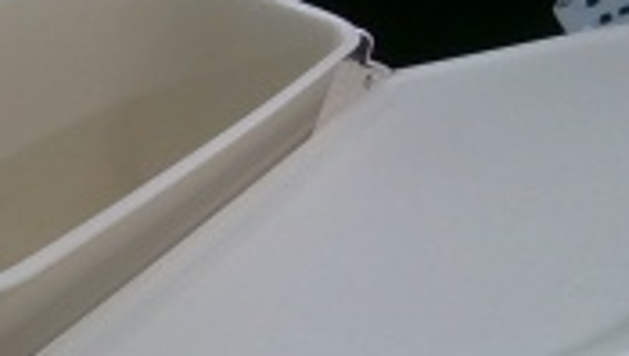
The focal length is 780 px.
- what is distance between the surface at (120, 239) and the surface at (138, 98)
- Looks like 13.3 centimeters.
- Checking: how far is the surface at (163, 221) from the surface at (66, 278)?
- 3.1 centimeters or so.
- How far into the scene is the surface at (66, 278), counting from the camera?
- The surface at (66, 278) sits about 9.9 centimeters away.
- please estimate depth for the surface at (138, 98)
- Its depth is about 23.8 centimeters.
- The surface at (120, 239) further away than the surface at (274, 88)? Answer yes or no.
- No
